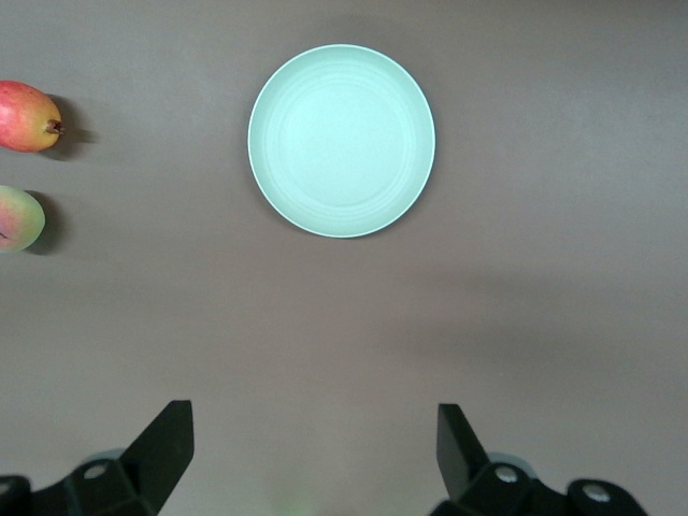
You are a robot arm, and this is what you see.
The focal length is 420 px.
Prompt: Say how much deeper the surface at x=232, y=495 sits than the surface at x=541, y=120. I need it in cm. Leave out the unit.
Response: 12.5

Prompt: What's the range from the camera to the surface at x=169, y=383? I need it in cm. Leave out the unit.
Response: 60.0

Prompt: Which object has the greater depth, the surface at x=345, y=157 or the surface at x=319, y=466?
Response: surface at x=319, y=466

Prompt: Depth estimate for the surface at x=353, y=327, please. I need it in cm. Leave out the unit.
Response: 57.5

Prompt: Calculate the distance from the surface at x=319, y=466 to the surface at x=232, y=495. I need it in cm. Leave out the unit.
Response: 14.7

Prompt: Quick one: depth of the surface at x=567, y=197? I need it in cm. Leave out the unit.
Response: 53.3

